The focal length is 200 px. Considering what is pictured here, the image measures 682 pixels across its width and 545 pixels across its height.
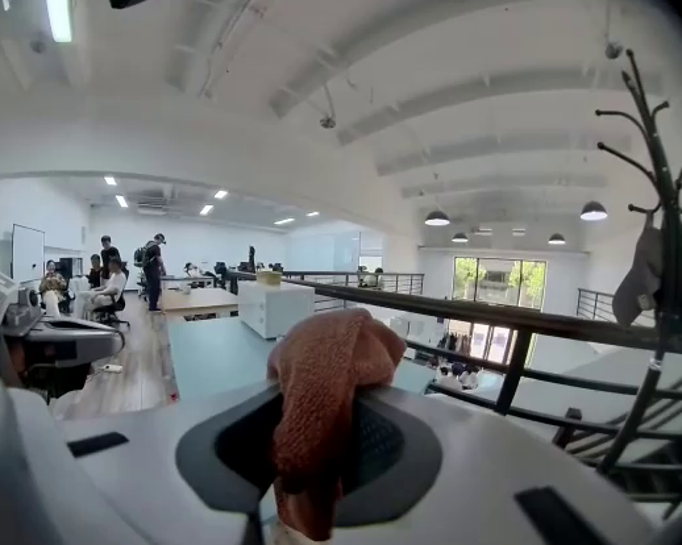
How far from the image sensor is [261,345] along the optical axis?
2.758 feet

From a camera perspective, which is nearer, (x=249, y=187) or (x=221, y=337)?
(x=221, y=337)

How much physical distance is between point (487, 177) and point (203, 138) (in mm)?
5759

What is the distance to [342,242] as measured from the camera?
5734 millimetres

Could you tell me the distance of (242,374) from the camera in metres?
0.584

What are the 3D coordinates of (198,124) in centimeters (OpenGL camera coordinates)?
(-187.2, 208.7, -197.1)

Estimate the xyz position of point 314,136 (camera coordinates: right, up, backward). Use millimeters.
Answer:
(-459, 2655, -3461)

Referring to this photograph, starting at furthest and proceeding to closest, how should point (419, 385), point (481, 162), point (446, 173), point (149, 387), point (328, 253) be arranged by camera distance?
point (328, 253) > point (446, 173) > point (481, 162) > point (149, 387) > point (419, 385)

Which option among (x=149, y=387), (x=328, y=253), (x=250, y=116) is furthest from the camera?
(x=328, y=253)

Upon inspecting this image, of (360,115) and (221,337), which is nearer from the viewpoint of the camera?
(221,337)

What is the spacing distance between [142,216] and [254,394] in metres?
6.950

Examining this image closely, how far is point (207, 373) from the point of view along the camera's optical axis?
0.546 meters

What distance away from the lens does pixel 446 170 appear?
428.6 centimetres

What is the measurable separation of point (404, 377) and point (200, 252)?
6193mm

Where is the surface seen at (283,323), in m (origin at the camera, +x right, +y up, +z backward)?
(-0.288, -0.258, -0.962)

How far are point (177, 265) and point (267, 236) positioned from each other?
9.326 feet

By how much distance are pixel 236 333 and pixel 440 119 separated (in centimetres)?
424.5

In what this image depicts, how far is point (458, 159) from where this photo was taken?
367.9 centimetres

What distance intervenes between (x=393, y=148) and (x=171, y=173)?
13.617ft

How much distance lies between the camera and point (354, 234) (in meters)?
5.764

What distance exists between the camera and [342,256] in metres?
5.689

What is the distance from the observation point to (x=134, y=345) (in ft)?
5.936

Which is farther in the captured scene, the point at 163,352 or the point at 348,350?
the point at 163,352
